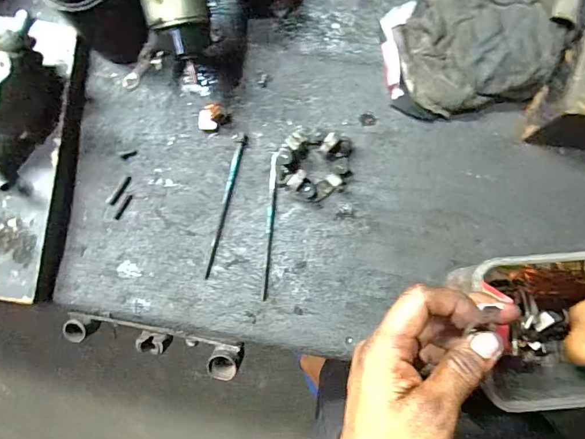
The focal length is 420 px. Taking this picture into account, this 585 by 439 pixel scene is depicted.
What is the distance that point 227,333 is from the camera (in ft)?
1.357

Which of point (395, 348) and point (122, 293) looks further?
point (122, 293)

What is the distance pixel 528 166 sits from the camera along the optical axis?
1.339 ft

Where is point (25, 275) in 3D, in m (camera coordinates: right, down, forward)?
(-0.264, 0.056, 0.399)

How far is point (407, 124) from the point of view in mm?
417

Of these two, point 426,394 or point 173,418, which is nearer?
point 426,394

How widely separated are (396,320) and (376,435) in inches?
2.74

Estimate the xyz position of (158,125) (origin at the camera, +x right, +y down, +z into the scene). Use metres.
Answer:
(-0.137, -0.095, 0.436)

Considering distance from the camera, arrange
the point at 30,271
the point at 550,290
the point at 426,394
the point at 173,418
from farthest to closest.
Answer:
the point at 173,418, the point at 30,271, the point at 550,290, the point at 426,394

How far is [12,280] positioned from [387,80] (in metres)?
0.416

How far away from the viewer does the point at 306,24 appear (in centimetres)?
43.7

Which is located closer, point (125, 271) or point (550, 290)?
point (550, 290)

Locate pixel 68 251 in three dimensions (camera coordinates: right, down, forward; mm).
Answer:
(-238, 35, 434)

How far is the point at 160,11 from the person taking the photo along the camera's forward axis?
0.341 meters

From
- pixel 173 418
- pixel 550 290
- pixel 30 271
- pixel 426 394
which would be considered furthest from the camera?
pixel 173 418

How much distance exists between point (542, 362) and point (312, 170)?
270 millimetres

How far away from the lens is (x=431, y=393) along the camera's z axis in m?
0.238

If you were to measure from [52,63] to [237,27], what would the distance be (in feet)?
0.610

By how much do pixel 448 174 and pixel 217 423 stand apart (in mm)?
1509

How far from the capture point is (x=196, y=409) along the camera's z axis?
1581mm

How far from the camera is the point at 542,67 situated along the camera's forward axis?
374mm

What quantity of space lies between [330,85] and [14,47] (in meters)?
0.276

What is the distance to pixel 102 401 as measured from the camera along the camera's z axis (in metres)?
1.506
